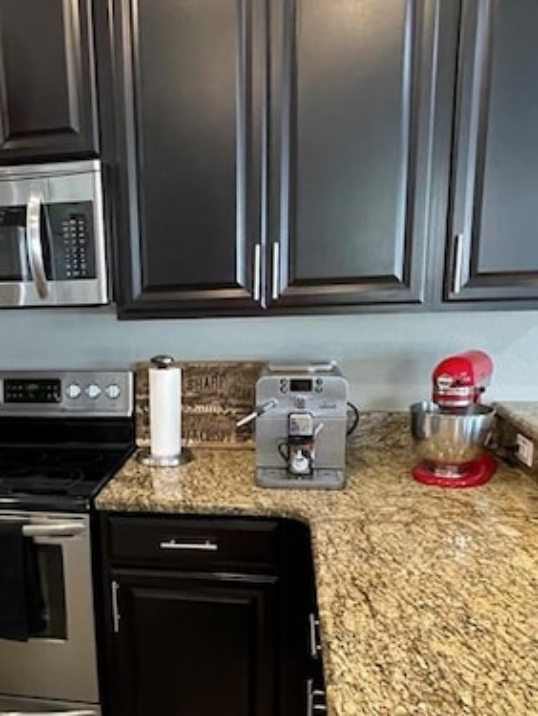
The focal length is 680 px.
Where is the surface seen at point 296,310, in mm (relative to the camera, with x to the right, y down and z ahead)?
(63, -127, 2108)

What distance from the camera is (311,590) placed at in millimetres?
1890

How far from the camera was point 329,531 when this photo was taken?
1692 millimetres

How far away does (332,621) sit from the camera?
4.09 feet

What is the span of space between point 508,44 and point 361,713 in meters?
1.71

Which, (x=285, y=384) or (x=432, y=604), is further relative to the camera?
(x=285, y=384)

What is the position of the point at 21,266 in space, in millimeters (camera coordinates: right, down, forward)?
(-760, -271, 2020)

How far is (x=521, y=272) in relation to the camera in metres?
2.07

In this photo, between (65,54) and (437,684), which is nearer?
(437,684)

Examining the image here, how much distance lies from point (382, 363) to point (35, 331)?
1.26 metres

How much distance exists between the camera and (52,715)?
1938 millimetres

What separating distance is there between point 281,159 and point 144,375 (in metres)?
0.89

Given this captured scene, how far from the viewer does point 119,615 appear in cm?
193

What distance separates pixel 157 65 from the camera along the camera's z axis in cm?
202

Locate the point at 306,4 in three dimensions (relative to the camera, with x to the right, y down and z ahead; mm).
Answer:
(73, -928, 2002)

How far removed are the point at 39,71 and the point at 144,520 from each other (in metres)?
1.34

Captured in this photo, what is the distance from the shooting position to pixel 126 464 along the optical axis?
2.20 meters

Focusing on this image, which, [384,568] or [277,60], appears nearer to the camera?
[384,568]

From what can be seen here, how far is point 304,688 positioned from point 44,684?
2.60ft

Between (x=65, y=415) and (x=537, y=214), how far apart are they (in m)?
1.60

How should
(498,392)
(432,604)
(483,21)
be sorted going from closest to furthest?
1. (432,604)
2. (483,21)
3. (498,392)

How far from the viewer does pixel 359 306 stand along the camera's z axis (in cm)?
210

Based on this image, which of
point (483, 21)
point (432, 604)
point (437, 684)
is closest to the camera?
point (437, 684)
